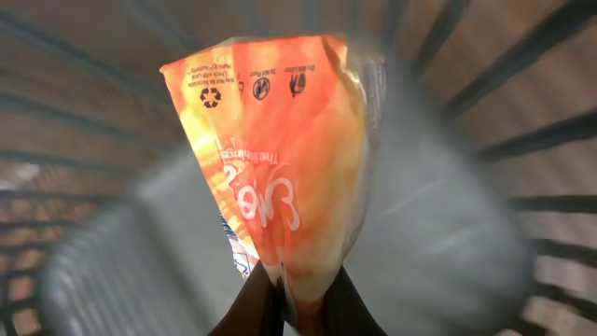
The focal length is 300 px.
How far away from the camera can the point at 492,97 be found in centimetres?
15.0

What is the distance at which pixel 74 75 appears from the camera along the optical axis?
0.14m

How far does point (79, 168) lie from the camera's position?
0.20 m

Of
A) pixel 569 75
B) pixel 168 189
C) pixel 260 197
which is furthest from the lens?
pixel 168 189

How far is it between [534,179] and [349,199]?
5.55 inches

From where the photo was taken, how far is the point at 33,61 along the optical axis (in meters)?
0.12

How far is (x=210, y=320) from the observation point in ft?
0.79

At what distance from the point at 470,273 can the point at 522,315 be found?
0.114 ft

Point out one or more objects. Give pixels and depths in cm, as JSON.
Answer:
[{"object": "basket", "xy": [522, 140], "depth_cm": 14.9}, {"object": "orange packet", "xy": [279, 168], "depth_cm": 7.4}]

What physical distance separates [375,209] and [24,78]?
0.676 feet

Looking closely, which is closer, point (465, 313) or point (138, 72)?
point (138, 72)

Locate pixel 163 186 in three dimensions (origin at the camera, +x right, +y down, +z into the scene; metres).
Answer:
(-0.114, 0.014, 0.253)

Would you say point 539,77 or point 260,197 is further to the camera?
point 539,77

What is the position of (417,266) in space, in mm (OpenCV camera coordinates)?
(83, 68, 212)

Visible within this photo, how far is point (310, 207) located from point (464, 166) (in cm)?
17.3

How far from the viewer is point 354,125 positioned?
0.237 feet

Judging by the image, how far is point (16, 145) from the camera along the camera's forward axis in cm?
15.5

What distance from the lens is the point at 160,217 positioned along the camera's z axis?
0.25 meters
